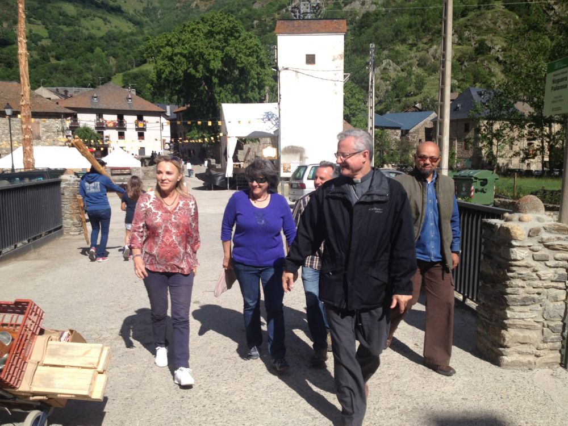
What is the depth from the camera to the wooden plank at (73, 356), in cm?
329.1
